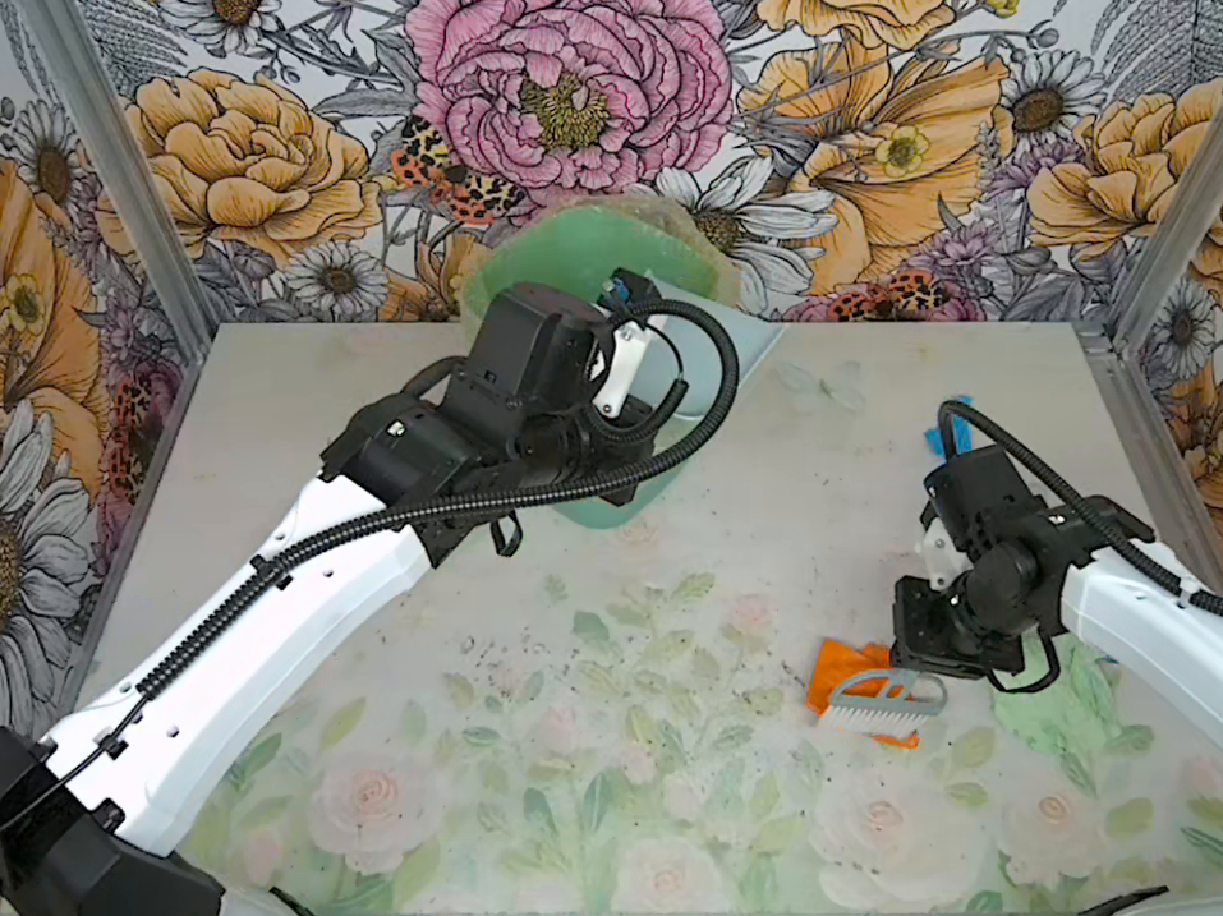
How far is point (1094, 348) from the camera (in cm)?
125.9
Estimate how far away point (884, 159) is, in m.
1.089
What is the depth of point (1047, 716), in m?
0.909
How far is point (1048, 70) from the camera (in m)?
1.010
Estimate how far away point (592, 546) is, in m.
1.034
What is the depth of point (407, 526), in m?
0.476
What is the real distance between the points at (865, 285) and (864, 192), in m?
0.144
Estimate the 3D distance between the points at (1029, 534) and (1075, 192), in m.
0.665
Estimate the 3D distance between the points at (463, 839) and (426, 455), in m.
0.484
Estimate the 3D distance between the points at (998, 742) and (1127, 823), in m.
0.122
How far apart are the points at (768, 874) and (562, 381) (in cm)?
51.3
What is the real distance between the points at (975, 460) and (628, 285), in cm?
28.9
